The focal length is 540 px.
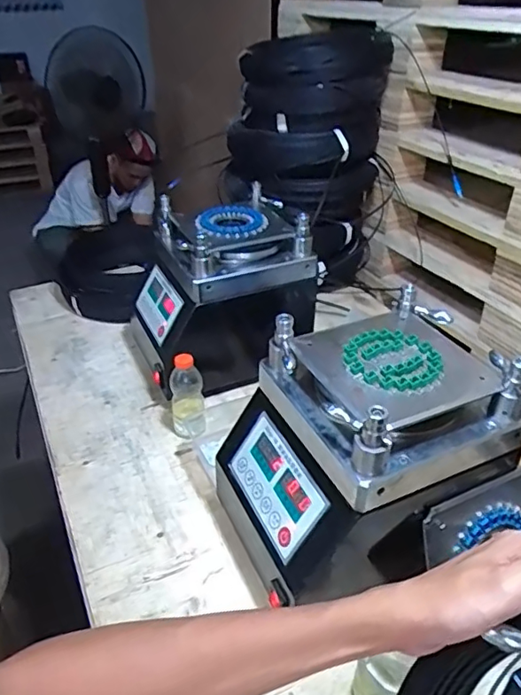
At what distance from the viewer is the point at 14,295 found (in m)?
1.26

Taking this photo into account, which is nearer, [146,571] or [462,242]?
[146,571]

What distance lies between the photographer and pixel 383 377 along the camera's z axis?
1.831ft

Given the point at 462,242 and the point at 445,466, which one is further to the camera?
the point at 462,242

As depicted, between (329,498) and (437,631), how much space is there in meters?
0.21

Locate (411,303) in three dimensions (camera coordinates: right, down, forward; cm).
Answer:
(18.8, -5.5, 67.7)

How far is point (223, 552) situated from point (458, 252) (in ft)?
3.31

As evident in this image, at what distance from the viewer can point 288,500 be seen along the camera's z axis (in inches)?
23.19

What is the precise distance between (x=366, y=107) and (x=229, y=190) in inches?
13.97

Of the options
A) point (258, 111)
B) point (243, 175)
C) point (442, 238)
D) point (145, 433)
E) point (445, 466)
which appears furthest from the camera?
point (442, 238)

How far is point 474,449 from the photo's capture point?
21.57 inches

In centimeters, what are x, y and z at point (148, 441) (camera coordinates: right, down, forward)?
(-18.5, 15.6, 89.9)

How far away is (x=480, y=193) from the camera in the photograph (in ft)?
3.69

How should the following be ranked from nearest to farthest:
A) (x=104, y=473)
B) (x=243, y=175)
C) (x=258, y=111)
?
(x=104, y=473) < (x=258, y=111) < (x=243, y=175)

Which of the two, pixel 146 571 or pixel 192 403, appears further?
pixel 192 403

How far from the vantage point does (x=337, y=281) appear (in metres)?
1.30

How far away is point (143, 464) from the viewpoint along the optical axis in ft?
2.74

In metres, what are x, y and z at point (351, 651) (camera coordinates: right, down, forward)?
(0.059, 0.198, 0.355)

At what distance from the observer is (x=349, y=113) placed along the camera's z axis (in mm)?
1113

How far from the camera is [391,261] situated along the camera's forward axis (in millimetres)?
1393

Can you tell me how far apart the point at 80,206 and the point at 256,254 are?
2.12 metres

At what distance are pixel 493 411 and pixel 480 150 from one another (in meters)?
0.72

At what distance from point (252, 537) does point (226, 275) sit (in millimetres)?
397
